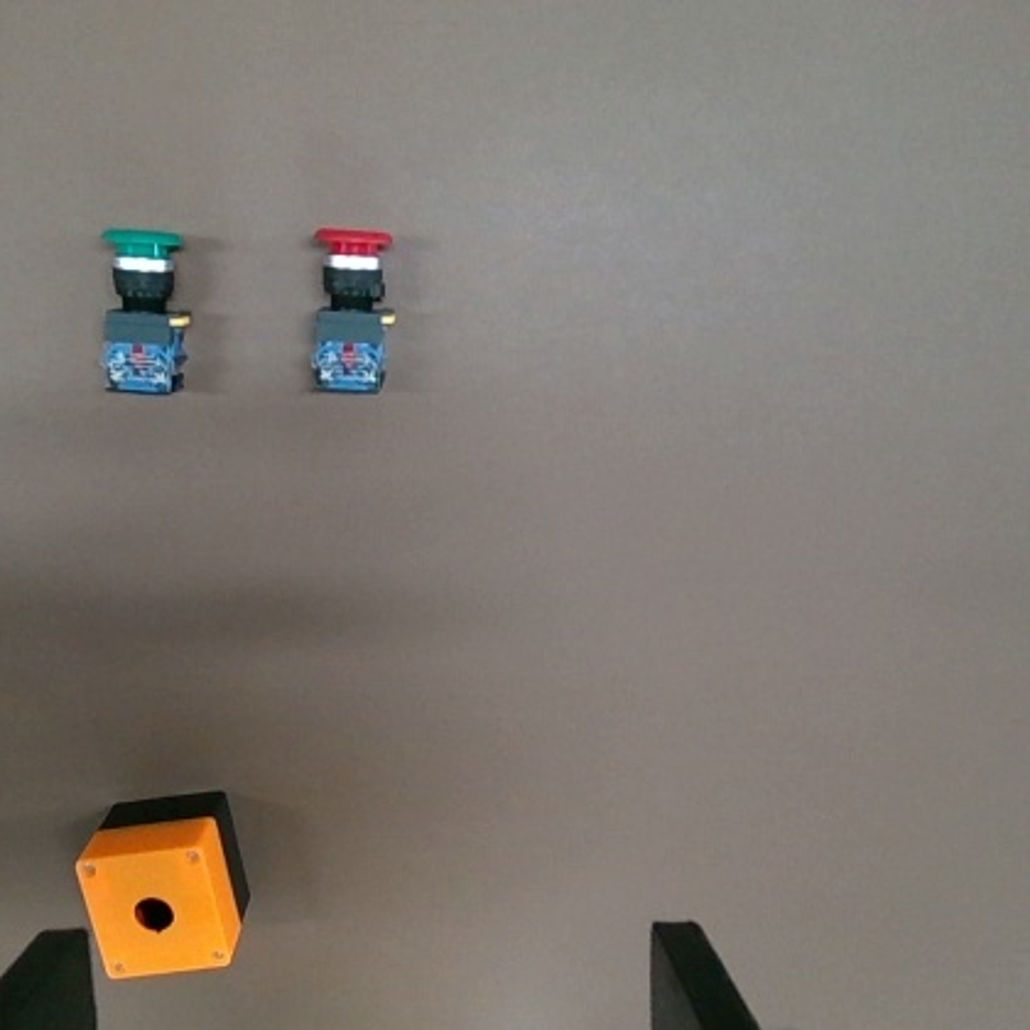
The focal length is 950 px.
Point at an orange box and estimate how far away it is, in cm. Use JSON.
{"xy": [165, 888], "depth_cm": 52.0}
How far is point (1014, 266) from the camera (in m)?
0.484
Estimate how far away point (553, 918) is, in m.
0.598
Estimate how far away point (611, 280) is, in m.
0.486
